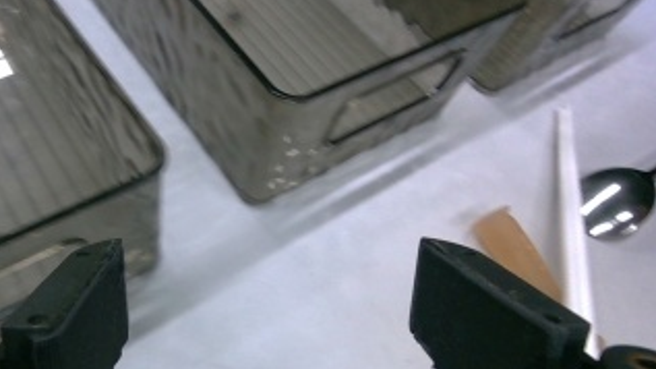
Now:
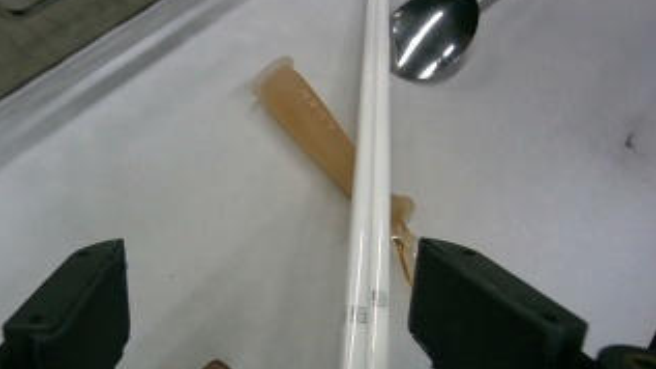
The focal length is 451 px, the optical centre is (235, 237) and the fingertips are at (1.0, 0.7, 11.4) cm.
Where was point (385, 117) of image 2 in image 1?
[585, 262]
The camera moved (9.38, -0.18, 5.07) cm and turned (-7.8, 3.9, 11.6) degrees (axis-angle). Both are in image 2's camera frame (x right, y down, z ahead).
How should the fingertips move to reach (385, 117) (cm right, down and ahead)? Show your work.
Same point in image 1: (585, 262)
Lens distortion: small
Corrected for the turn = (585, 262) rotated by (7.8, -3.9, -11.6) degrees = (534, 136)
Parallax in x = 534 - 385 = 149 px
Pixels from centre = 534 - 235 = 299 px
Depth = (focal length * move right - pixels from centre * move ahead) / parallax = (451 * 9.38 - 299 * 5.07) / 149 = (4230.38 - 1515.93) / 149 = 2714.45 / 149 = 18.2 cm
Right of the camera = (x - centre x) * depth / focal length = (385 - 235) * 18.2 / 451 = 6.1 cm
Down from the camera = (y - centre y) * depth / focal length = (117 - 237) * 18.2 / 451 = -4.8 cm
Offset = (right, down, depth) - fingertips = (6.1, -4.8, 18.2) - (1.0, 0.7, 11.4) = (5.1, -5.5, 6.8) cm
Between the fingers? no
